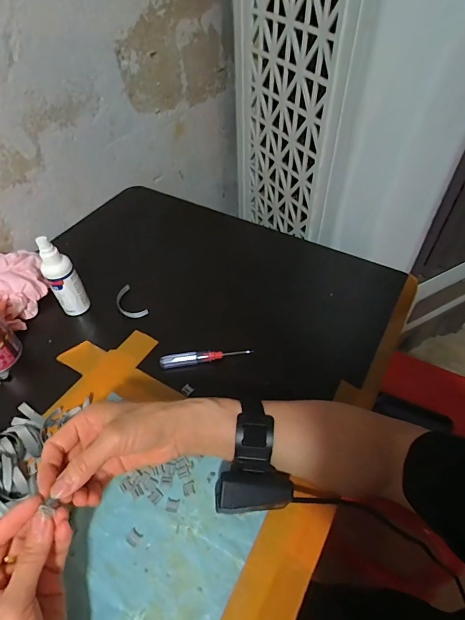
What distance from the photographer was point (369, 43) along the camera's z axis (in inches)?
19.52

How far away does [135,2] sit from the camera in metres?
0.629

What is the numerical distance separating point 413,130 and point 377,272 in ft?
0.703

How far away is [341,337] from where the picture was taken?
65.2 cm

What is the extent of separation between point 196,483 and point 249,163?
0.783m

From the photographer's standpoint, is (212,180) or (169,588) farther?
(212,180)

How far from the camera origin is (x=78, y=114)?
62.5 cm

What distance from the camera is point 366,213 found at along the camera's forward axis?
69.7cm

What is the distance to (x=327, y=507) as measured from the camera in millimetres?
354

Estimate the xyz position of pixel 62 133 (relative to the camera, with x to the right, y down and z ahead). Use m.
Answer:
(-0.286, -0.298, 0.612)

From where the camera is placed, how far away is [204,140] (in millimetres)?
948

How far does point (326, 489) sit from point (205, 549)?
13.0cm

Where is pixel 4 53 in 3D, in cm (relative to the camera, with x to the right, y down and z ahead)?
(-31.2, -35.1, 49.7)

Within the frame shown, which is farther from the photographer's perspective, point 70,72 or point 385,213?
point 385,213

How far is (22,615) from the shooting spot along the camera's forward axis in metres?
0.246

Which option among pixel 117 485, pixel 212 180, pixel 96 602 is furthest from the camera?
pixel 212 180

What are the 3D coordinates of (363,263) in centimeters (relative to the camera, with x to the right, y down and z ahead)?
(22.0, -7.8, 61.2)

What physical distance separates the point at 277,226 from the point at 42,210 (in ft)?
1.760

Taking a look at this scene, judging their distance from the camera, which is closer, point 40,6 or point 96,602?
point 96,602

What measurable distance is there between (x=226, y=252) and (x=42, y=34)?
44.3 centimetres

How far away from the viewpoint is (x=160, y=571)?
0.335 metres

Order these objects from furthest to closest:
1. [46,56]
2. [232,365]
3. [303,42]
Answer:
[303,42]
[46,56]
[232,365]

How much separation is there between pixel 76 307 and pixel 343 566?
1.878 feet
